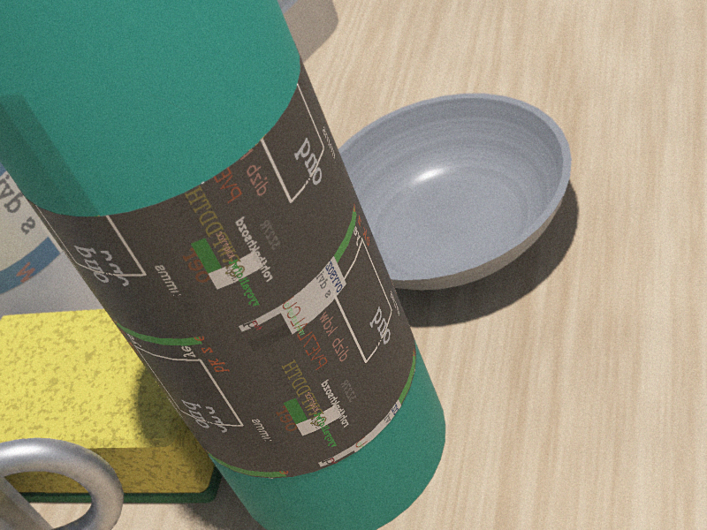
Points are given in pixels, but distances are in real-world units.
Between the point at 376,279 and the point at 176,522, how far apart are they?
12.6 cm

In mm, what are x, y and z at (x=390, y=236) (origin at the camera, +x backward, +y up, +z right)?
(-417, 11, 15)

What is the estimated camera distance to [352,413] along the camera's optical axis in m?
0.30

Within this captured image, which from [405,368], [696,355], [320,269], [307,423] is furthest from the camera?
[696,355]

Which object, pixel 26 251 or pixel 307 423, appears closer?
pixel 307 423

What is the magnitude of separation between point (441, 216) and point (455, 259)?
0.99 inches

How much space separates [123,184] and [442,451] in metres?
0.16

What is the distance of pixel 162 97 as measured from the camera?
8.42 inches

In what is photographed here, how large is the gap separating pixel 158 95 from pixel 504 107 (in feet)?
0.74

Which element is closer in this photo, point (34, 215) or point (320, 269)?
point (320, 269)

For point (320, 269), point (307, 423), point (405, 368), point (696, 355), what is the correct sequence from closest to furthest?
point (320, 269)
point (307, 423)
point (405, 368)
point (696, 355)

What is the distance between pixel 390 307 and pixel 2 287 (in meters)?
0.18

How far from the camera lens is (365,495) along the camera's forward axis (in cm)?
31.9

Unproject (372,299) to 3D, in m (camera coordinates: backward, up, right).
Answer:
(-0.288, -0.009, 0.005)

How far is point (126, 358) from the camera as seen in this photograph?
1.194 ft

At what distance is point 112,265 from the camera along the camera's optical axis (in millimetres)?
246

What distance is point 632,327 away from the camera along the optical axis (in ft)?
1.17

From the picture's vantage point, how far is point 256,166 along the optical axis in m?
0.24

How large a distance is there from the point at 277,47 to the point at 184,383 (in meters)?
0.10

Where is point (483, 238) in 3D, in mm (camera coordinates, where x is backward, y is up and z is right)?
(-400, 10, 50)

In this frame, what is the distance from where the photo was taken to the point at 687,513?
0.30 m

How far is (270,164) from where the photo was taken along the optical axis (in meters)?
0.24
